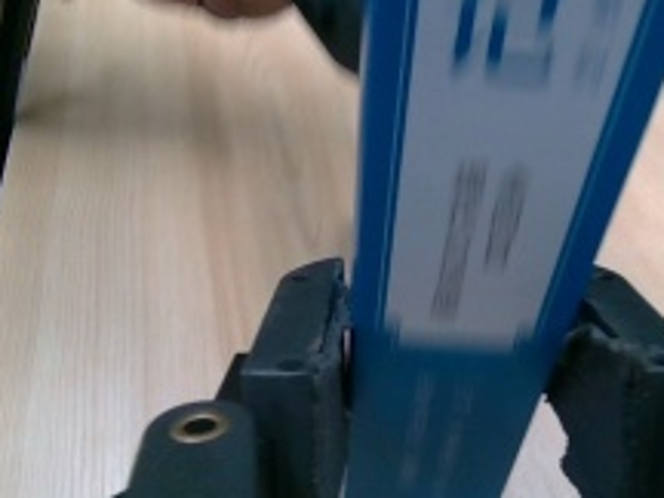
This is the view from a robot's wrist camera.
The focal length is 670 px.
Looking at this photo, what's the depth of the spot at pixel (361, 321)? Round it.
It's about 8cm away.
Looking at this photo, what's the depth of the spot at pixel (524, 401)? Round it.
It's about 9cm away.
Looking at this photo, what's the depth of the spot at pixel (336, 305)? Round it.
It's about 9cm away.
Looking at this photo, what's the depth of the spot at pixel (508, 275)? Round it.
It's about 8cm away.
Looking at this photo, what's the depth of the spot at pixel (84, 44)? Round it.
It's about 40cm away.
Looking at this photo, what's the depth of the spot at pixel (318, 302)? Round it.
It's about 9cm away.
